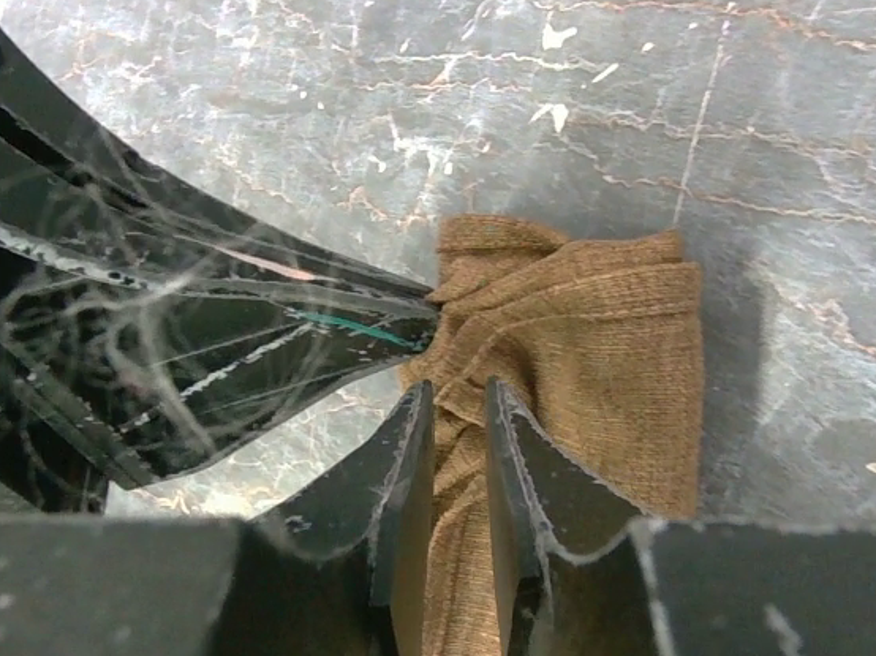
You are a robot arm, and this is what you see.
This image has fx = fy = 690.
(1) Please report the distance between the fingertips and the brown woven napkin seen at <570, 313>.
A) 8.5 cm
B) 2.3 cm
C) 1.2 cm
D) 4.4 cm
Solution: D
